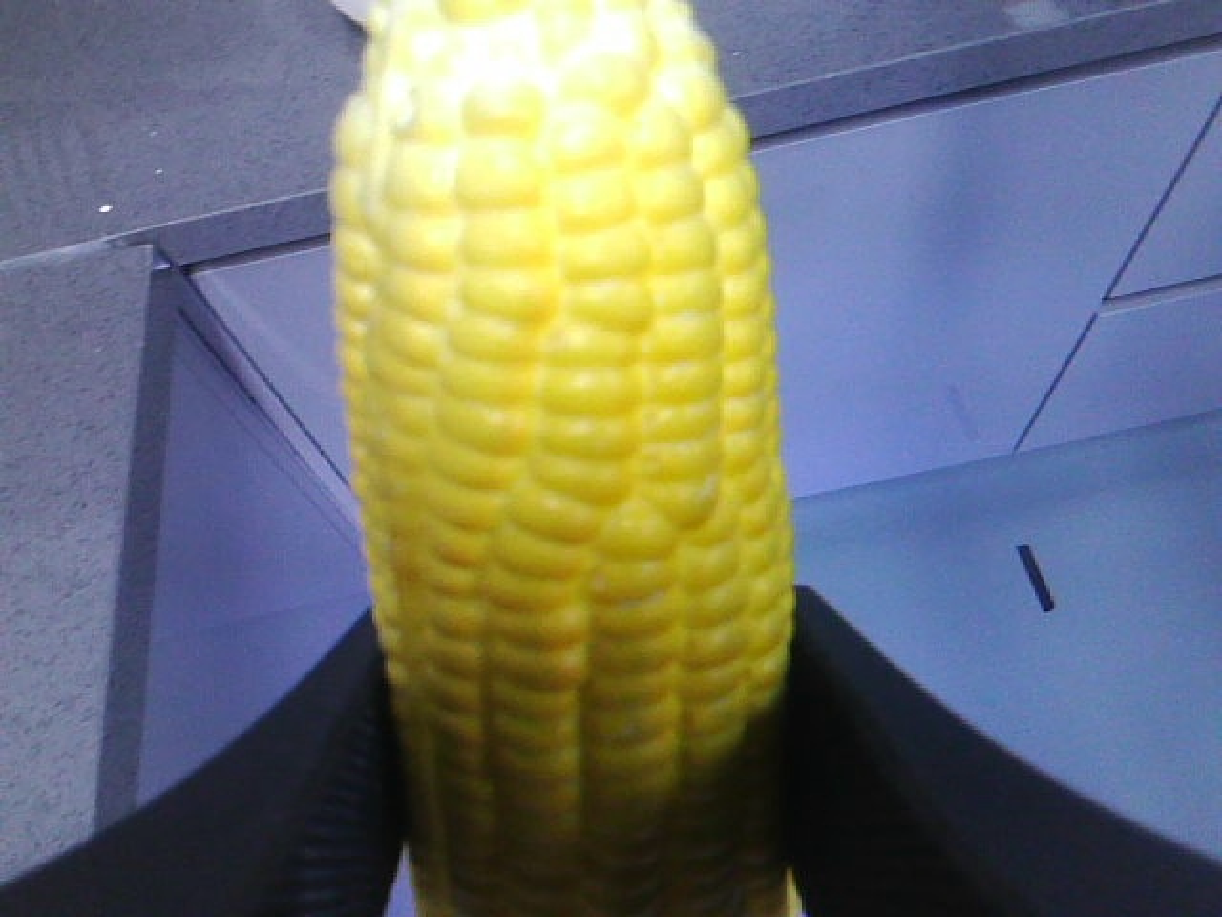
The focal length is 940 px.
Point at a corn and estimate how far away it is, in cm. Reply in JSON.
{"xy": [558, 342], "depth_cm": 8.3}
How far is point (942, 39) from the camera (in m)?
0.628
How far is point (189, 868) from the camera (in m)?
0.063
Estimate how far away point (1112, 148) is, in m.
0.748
